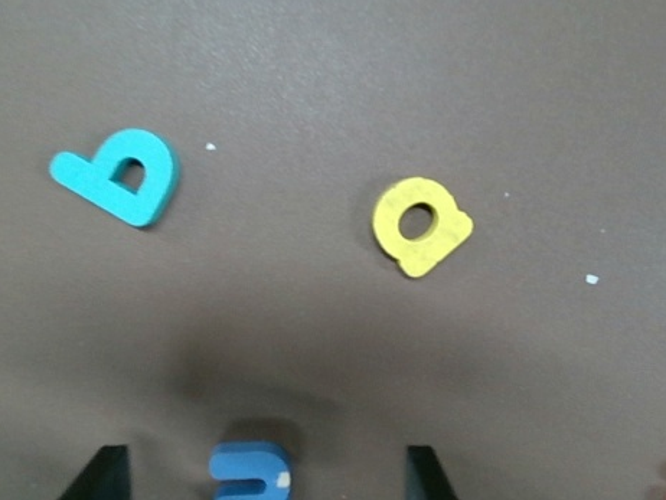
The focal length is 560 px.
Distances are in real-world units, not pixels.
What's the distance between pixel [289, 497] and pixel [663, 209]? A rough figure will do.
6 in
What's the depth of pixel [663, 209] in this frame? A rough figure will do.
7 in
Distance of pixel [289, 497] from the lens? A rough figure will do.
7 in
